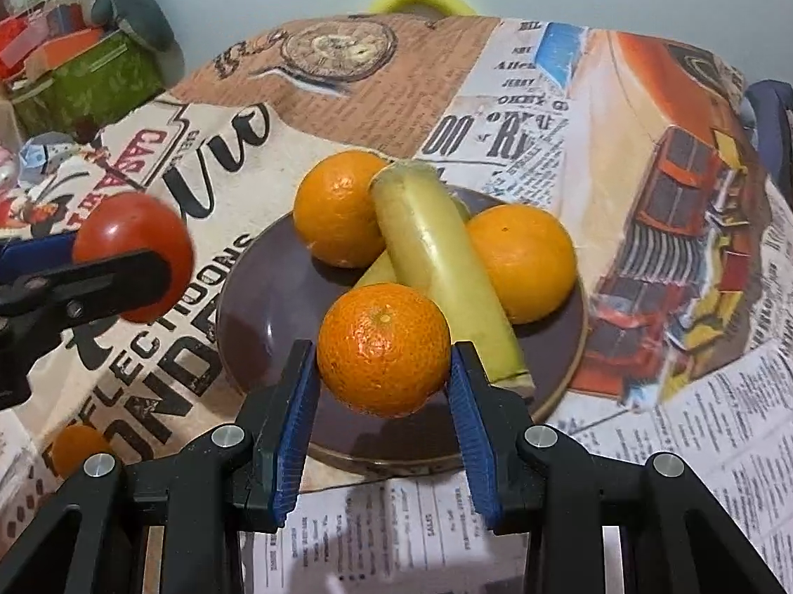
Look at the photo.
Locate a tomato with one point. x=133, y=245
Find the true width of the orange at x=382, y=348. around 1.4 inches
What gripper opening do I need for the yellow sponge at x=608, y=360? I can't see the yellow sponge here.
